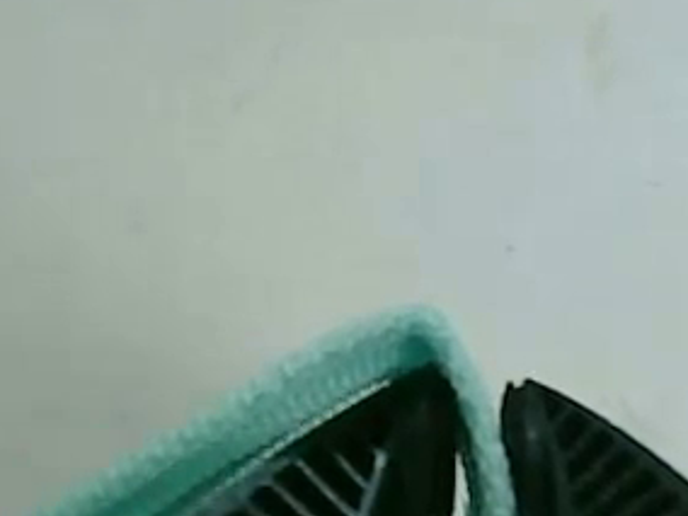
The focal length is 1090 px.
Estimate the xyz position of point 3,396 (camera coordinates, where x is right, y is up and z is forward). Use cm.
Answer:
(-9.5, -3.9, 33.3)

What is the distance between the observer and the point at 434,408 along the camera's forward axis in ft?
0.428

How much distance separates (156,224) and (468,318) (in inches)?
3.89

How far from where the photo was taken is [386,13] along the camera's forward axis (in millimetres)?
349

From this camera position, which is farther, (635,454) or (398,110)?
(398,110)

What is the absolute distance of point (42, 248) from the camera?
0.345 metres

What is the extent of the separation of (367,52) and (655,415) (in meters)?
0.144

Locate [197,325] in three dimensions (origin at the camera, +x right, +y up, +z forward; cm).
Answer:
(-4.2, -2.0, 32.8)

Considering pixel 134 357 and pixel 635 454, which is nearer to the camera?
pixel 635 454

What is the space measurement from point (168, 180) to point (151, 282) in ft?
0.106

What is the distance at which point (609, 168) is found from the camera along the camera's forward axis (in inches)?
12.58

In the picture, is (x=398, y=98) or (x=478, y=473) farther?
(x=398, y=98)

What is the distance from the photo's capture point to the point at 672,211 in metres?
0.312

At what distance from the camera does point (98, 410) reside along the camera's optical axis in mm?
326

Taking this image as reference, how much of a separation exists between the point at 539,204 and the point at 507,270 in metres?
0.022

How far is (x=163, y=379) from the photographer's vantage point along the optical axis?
1.067 ft

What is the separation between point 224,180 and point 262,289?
0.037 meters

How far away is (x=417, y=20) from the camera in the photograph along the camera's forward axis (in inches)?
13.64

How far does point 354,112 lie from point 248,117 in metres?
0.033

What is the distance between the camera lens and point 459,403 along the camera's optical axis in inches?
5.36

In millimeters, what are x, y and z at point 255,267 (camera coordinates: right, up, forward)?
(-26, -3, 330)
